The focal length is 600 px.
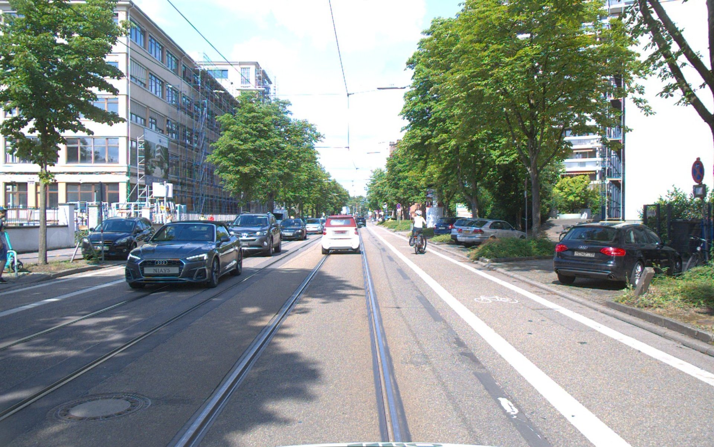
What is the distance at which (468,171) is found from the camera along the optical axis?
37.3m

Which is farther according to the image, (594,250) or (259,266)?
(259,266)

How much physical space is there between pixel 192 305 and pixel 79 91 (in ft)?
38.6

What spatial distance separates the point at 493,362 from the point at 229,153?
4510cm

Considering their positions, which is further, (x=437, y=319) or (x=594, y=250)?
(x=594, y=250)

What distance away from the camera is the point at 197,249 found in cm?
1267

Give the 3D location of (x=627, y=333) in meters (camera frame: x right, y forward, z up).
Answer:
(3.63, 8.23, -1.49)

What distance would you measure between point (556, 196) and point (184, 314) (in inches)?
1793

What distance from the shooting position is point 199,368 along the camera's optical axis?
6113 mm

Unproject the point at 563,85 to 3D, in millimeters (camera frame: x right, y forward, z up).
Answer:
(7622, 22751, 4844)

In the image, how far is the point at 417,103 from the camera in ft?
124

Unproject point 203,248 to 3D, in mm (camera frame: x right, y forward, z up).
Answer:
(-3411, 12893, -583)

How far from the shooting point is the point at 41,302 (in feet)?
36.2

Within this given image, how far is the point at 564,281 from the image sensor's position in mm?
14435

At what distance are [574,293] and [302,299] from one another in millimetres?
5501

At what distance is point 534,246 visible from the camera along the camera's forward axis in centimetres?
2466

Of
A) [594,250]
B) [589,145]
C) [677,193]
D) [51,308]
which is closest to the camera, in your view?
[51,308]

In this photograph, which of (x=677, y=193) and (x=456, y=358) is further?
(x=677, y=193)

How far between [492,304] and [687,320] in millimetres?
3135

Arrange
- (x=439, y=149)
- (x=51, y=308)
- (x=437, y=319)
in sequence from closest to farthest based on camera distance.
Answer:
(x=437, y=319)
(x=51, y=308)
(x=439, y=149)

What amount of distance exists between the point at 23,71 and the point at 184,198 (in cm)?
6396

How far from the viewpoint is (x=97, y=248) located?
21355 mm

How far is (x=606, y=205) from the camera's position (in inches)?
1247
